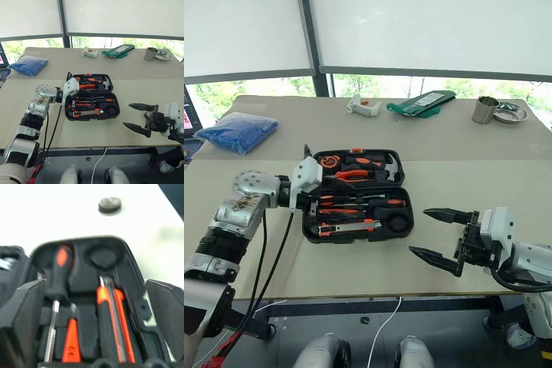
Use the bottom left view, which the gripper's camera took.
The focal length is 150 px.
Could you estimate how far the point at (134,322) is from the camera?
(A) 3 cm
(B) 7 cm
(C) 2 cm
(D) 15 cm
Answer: D
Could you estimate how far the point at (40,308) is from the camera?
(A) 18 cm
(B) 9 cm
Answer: B
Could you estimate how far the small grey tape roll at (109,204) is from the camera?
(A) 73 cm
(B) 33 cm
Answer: B
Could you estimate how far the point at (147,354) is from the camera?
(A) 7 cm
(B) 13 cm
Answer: B
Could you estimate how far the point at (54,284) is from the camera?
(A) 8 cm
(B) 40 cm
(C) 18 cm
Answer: C
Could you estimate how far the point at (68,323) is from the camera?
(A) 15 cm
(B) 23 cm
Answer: A
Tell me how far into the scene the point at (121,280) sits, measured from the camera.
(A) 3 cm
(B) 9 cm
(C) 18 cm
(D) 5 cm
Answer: C
